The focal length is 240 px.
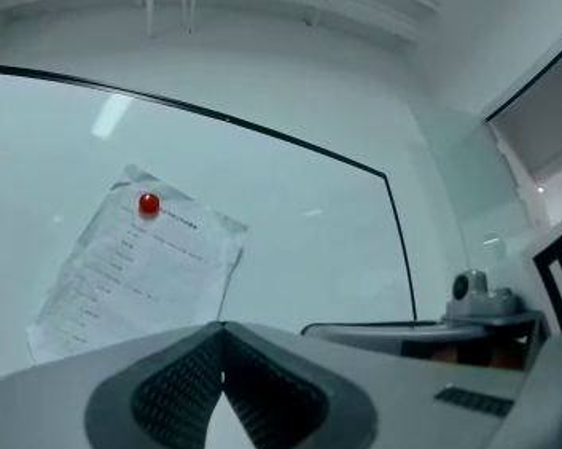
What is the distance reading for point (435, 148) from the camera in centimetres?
167.9

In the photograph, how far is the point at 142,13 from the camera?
1213 millimetres

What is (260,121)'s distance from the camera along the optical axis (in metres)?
1.210

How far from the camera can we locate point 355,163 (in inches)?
27.10

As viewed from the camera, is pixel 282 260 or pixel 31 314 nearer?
pixel 31 314

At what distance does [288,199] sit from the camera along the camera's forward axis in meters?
0.472

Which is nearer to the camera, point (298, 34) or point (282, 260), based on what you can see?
point (282, 260)

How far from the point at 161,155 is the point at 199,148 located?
7.2 cm

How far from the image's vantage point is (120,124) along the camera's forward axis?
300 mm

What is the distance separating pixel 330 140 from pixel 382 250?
89.1 centimetres

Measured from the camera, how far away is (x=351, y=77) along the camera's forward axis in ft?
5.480

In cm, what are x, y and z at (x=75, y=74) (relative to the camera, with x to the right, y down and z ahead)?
(-113.3, -87.2, 88.8)

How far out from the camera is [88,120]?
0.268 meters

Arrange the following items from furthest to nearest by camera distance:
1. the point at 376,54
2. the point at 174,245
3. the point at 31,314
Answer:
the point at 376,54 → the point at 174,245 → the point at 31,314

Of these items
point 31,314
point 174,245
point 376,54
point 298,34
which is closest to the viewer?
point 31,314

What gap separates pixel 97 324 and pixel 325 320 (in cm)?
36.5

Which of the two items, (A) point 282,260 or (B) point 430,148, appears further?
(B) point 430,148

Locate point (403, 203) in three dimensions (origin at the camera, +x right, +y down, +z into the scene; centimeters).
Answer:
(69.9, -11.2, 135.9)

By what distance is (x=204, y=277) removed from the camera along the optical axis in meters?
0.320

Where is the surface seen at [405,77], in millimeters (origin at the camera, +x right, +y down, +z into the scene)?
(1219, -1313, 1987)

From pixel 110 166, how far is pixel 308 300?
388mm

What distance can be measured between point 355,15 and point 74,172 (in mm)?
2354

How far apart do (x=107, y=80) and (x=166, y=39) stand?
21.56 inches
